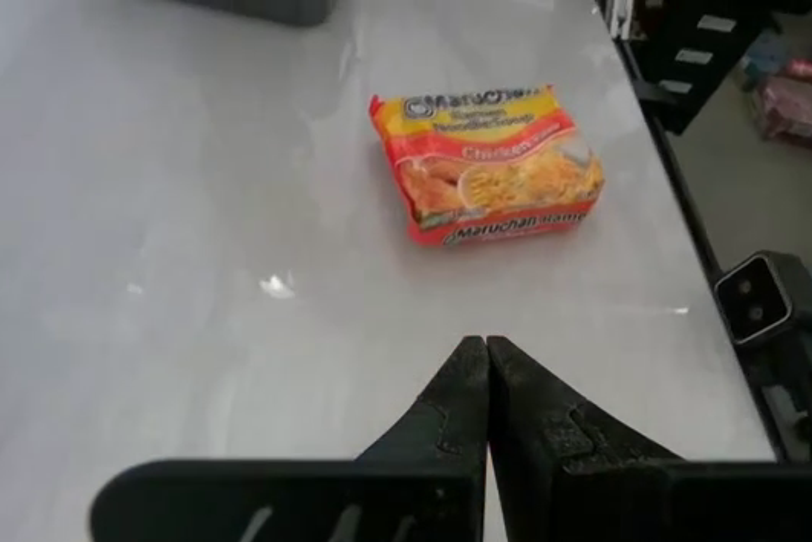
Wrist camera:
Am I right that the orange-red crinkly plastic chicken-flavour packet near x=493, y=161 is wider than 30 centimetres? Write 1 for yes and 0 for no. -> 0
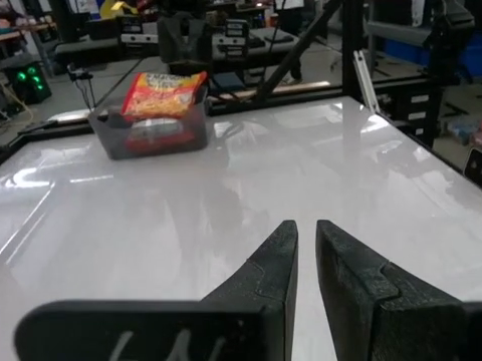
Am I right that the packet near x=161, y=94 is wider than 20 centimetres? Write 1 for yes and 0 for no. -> 0
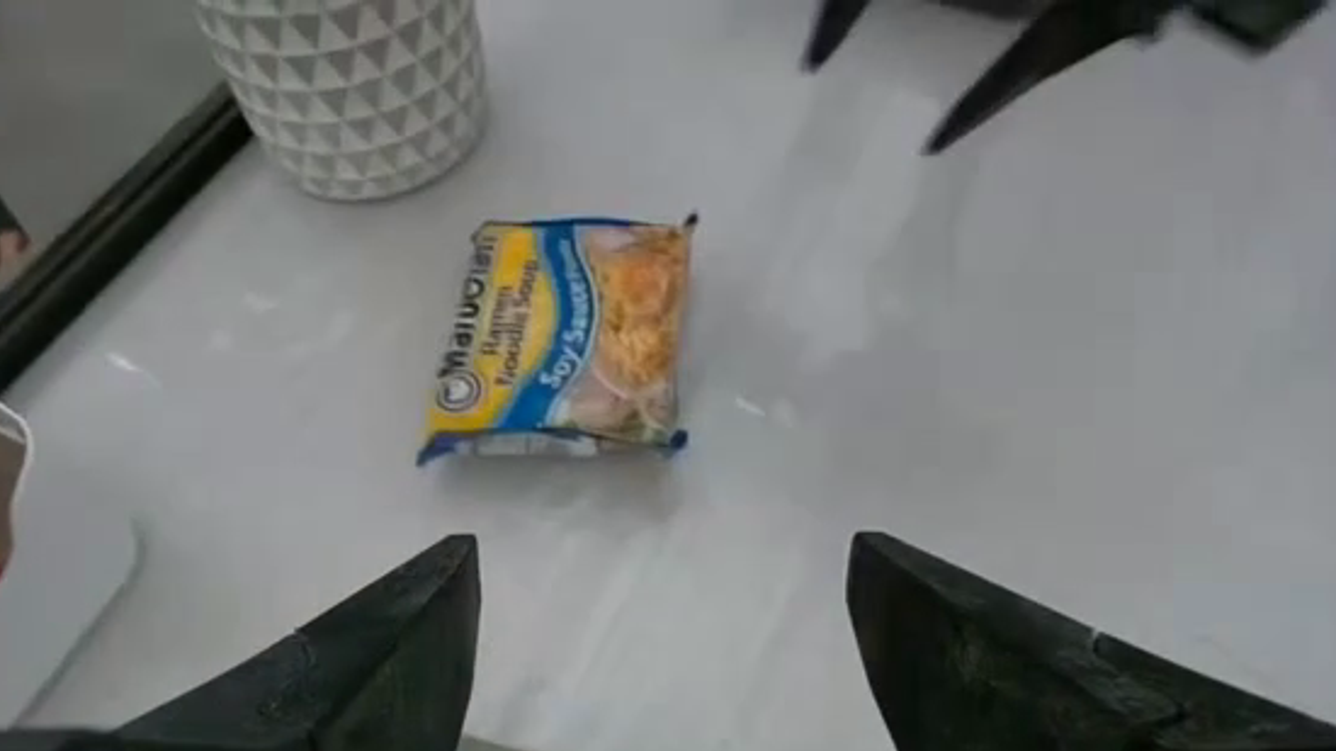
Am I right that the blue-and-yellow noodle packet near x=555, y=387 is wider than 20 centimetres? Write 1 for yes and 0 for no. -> 0
